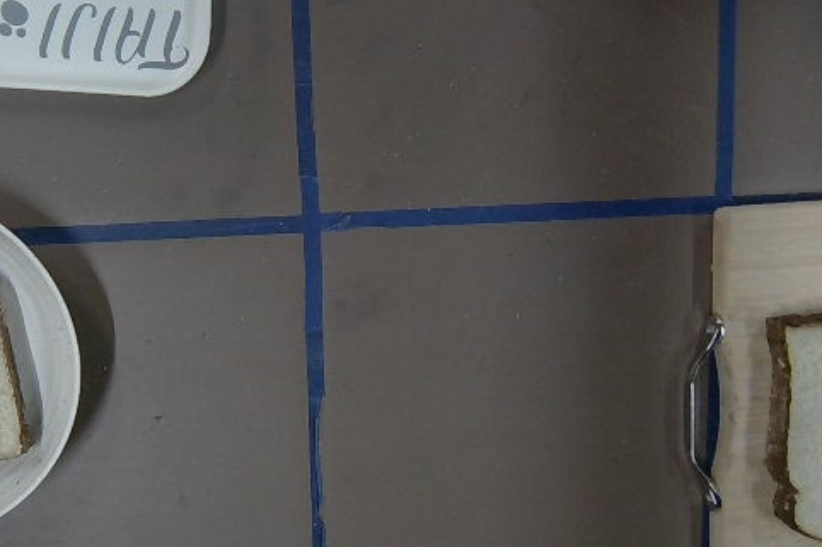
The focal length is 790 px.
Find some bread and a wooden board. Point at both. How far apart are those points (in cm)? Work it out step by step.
Bread: pixel (804, 459), depth ≈ 44.7 cm
Wooden board: pixel (778, 261), depth ≈ 44.4 cm
Gap in the image plane ≈ 11.3 cm
Depth gap = 44.7 − 44.4 = 0.3 cm
Distance = √(gap in the image plane² + depth gap²) = √(11.3² + 0.3²) = 11.3 cm
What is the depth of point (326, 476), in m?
0.470
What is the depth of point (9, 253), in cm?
43.3
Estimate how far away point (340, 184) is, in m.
0.446
